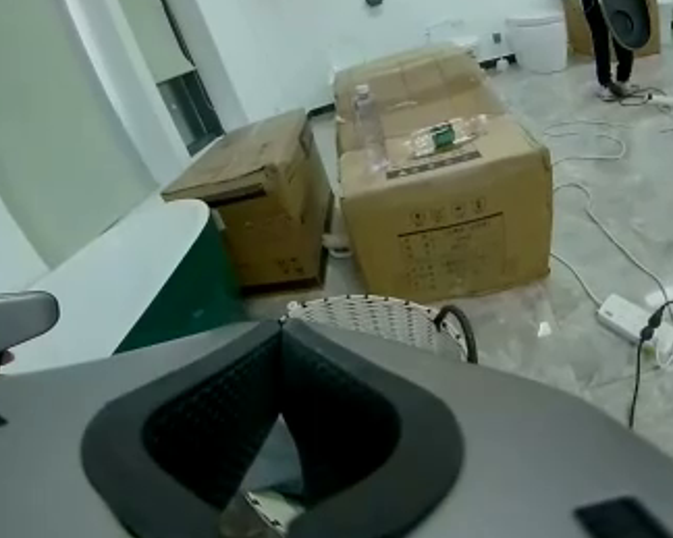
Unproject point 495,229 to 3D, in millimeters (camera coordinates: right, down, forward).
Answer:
(419, -86, 807)

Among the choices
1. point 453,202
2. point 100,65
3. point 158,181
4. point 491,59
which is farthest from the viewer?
point 491,59

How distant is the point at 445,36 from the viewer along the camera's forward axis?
235.0cm

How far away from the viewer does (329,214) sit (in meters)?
1.486

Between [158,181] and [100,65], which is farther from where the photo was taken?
[158,181]

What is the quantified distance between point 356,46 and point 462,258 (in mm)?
2650

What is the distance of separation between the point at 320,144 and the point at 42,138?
6.434ft

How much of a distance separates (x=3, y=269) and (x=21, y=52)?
0.861m

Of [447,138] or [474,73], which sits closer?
[447,138]

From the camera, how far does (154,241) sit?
97.8 cm

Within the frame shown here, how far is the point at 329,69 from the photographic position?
2.661 metres

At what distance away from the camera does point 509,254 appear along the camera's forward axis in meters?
0.865

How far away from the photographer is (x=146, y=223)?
0.946m

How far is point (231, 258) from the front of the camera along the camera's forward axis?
1.131m

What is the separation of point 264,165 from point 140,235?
50.4 cm

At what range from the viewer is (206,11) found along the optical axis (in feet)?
4.870

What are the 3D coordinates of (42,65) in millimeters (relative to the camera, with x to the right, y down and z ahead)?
(-1181, -735, 746)

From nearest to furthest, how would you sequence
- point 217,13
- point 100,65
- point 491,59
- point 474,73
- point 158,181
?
point 474,73 < point 100,65 < point 158,181 < point 217,13 < point 491,59

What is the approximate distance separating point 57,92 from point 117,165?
42.6cm

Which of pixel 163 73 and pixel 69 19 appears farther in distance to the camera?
pixel 163 73

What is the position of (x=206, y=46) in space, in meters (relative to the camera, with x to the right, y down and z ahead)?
(-0.848, -1.437, 1.605)

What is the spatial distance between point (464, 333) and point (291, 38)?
3.232m

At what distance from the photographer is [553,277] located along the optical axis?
93.3cm
